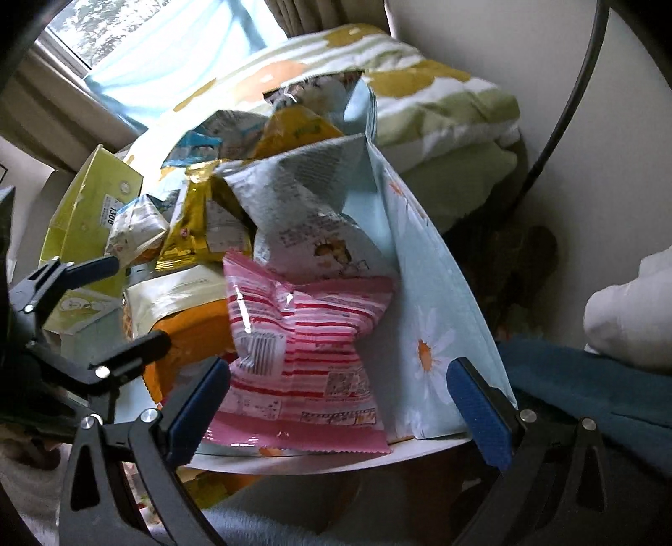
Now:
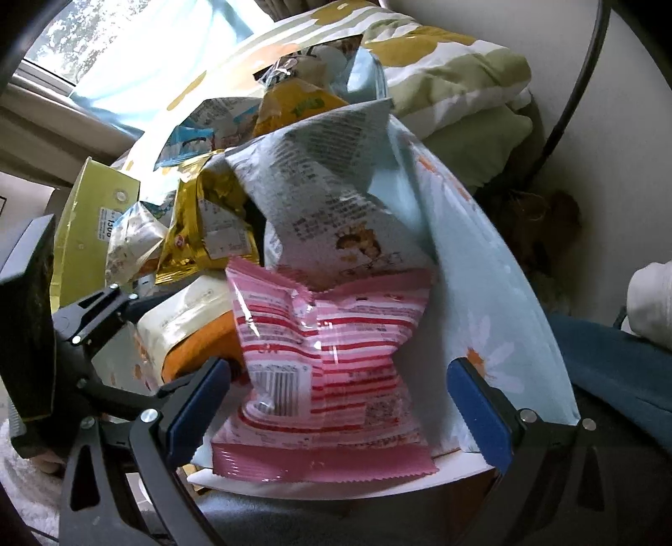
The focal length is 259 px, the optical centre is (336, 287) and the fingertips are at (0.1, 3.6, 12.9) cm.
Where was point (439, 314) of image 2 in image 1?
[397, 315]
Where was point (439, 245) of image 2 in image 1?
[400, 256]
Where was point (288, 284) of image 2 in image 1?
[273, 277]
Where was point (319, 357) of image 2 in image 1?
[293, 330]
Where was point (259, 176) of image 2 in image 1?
[254, 193]
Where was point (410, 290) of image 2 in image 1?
[375, 293]
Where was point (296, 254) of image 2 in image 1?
[281, 258]
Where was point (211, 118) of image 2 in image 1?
[220, 128]
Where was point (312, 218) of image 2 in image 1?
[296, 229]
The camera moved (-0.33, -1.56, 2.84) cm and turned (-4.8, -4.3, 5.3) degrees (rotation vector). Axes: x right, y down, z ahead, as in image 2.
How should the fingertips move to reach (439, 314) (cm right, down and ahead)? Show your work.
In image 1: (397, 315)
Lens distortion: small
Corrected for the turn = (397, 315) rotated by (4.8, 4.3, -5.3) degrees = (419, 287)
Disparity in y = 287 - 314 = -27 px
Pixels from centre = 287 - 287 = 0 px
Depth = (focal length · move down - pixels from centre · move ahead) / disparity = (259 · (-1.56) - 0 · 2.84) / (-27) = (-404.04 - 0) / (-27) = -404.04 / (-27) = 15.0 cm
Right of the camera ≈ 6.3 cm
Down from the camera ≈ 1.7 cm
Offset = (right, down, depth) - fingertips = (6.3, 1.7, 15.0) - (0.1, 3.6, 12.9) = (6.2, -1.9, 2.1) cm
Between the fingers? no
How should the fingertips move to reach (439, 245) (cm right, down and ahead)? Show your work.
In image 1: (400, 256)
Lens distortion: too large to triangulate
Depth ≈ 12.5 cm
Right of the camera ≈ 5.3 cm
Down from the camera ≈ -2.2 cm
Offset = (right, down, depth) - fingertips = (5.3, -2.2, 12.5) - (0.1, 3.6, 12.9) = (5.2, -5.8, -0.4) cm
Between the fingers? no
